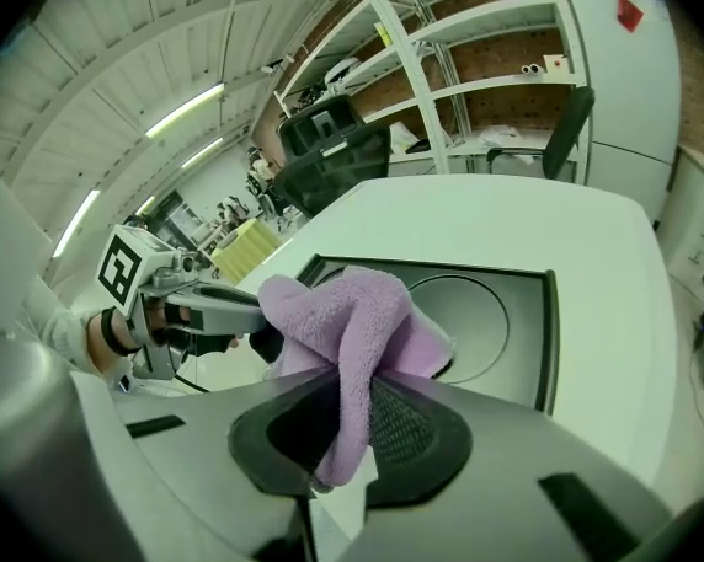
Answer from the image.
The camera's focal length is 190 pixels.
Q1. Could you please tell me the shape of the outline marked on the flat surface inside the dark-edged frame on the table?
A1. The outline is round, like a circle.

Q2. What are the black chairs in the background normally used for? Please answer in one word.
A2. Sitting

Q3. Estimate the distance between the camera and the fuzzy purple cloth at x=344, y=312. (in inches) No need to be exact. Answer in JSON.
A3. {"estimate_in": 4}

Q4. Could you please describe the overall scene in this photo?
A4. The photo shows an indoor workspace seen through a wide-angle lens, with a gripper in the foreground holding a soft purple cloth over a white table. A second gripper with a black-and-white square marker reaches in from the left, and a shallow tray lies on the table. Office chairs, shelving and bright ceiling lights can be seen in the background.

